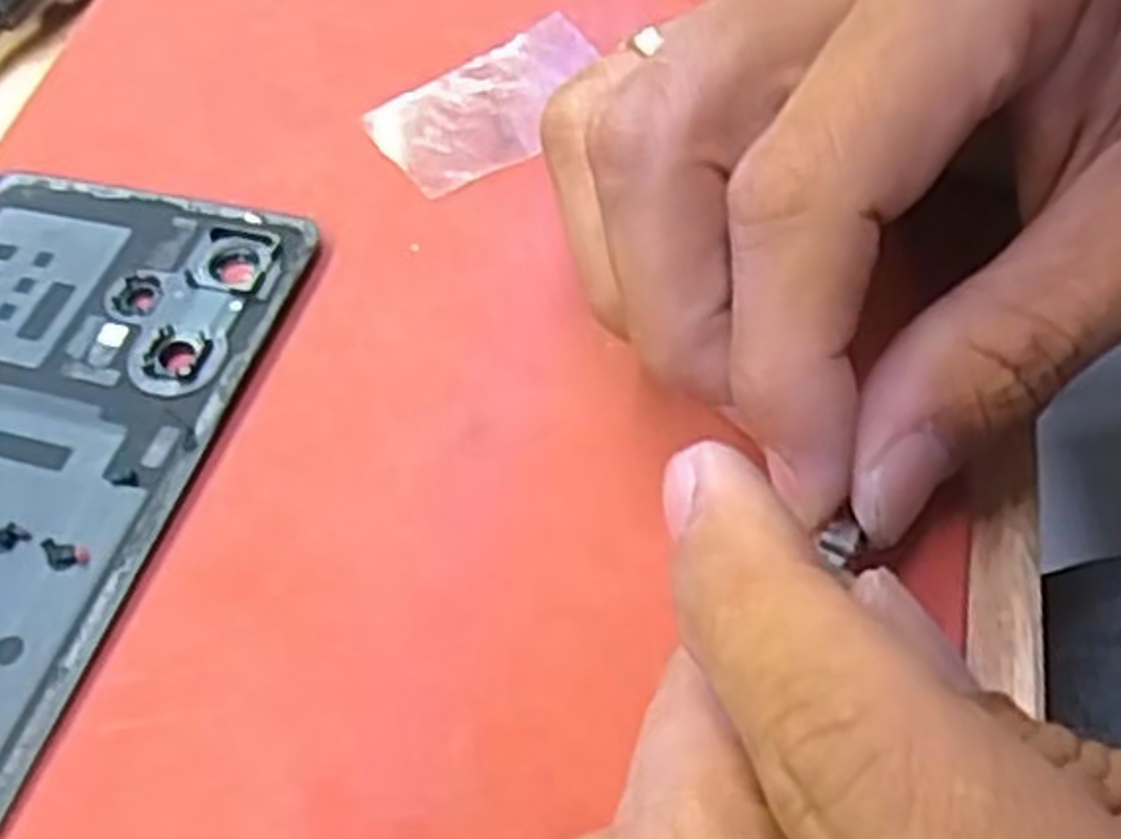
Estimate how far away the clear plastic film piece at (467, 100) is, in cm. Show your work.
Edges: (387, 160), (597, 50)
True size ~ 4.8 cm
Size in pixels = sqrt((597 - 387)**2 + (160 - 50)**2) = 237 px
Focal length ~ 1180 px
Depth = focal length * true size / size in pixels = 1180 * 4.8 / 237 = 23.9 cm
